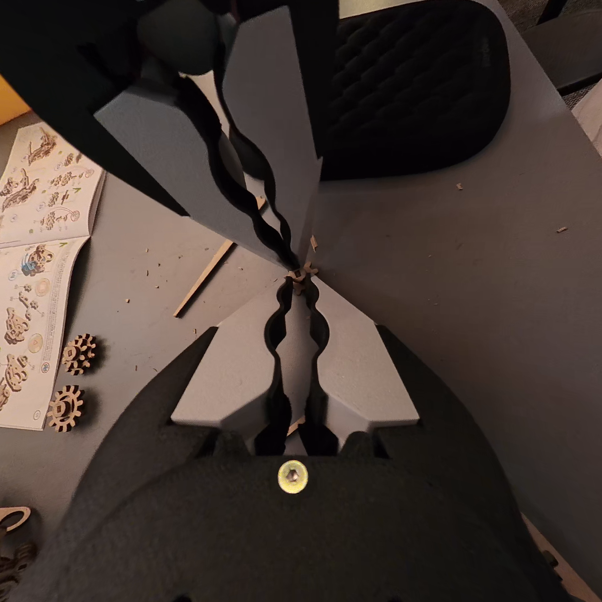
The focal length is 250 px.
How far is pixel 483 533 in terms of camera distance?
0.141 feet

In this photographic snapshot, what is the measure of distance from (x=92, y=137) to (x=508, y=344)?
0.628 ft

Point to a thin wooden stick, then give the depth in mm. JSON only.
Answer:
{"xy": [205, 280], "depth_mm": 178}

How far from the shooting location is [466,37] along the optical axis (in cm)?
15.6

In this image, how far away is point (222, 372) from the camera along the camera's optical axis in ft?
0.254

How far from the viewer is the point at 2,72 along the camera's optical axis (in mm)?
65

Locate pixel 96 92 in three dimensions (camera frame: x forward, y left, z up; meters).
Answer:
(0.071, 0.058, 0.059)

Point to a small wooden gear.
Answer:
(301, 276)

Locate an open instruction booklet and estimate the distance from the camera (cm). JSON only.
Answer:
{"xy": [35, 293], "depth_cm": 20.6}

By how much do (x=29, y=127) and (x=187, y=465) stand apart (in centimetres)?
43.1

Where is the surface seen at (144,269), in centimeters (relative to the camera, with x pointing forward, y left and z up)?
(19.6, 12.1, 2.4)

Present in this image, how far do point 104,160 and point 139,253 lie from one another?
13.2 cm

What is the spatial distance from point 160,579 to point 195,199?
0.345 ft

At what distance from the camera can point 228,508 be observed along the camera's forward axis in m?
0.046

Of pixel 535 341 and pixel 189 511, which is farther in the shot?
pixel 535 341

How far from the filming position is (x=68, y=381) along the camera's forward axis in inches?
7.30

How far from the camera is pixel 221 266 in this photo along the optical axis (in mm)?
180

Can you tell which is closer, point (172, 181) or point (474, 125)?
point (172, 181)

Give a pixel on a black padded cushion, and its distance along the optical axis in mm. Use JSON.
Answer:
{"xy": [407, 91], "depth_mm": 156}

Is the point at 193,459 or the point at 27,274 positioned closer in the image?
the point at 193,459

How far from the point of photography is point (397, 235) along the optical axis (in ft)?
0.510

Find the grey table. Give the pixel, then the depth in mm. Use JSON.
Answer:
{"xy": [456, 293], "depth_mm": 139}
